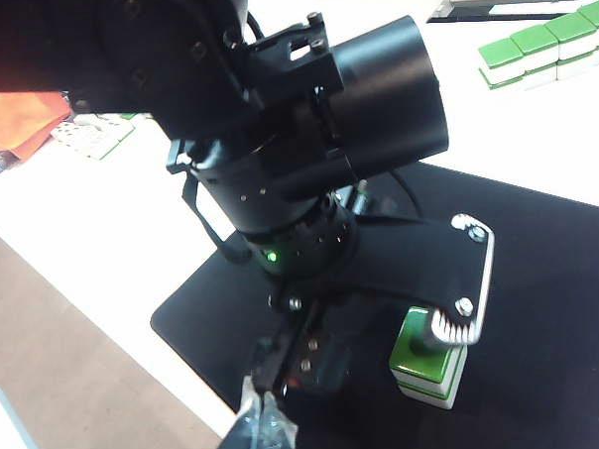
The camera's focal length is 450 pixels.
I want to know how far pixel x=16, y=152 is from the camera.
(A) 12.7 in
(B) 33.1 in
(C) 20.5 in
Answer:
(B) 33.1 in
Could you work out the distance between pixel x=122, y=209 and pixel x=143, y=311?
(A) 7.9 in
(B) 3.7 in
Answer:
(A) 7.9 in
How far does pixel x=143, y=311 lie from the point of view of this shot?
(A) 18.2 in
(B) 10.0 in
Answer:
(A) 18.2 in
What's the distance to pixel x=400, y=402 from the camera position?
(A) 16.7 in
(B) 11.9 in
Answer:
(B) 11.9 in
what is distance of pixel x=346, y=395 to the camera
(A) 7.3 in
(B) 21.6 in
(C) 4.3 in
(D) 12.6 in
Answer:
(D) 12.6 in
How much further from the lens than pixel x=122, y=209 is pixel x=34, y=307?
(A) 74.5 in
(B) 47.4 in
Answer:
(B) 47.4 in
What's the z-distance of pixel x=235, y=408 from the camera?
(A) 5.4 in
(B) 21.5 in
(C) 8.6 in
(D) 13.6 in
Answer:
(D) 13.6 in
